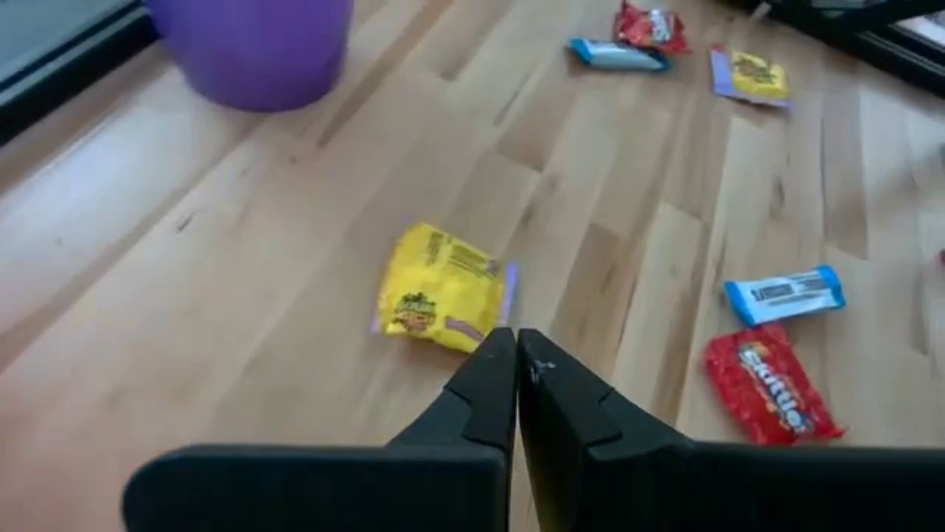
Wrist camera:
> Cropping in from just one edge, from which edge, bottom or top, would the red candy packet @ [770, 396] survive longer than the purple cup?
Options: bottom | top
top
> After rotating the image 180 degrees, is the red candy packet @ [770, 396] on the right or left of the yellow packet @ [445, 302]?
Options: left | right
left
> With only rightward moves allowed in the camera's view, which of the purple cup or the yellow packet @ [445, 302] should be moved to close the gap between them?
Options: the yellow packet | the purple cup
the purple cup
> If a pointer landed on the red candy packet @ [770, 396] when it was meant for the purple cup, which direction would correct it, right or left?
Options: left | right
left
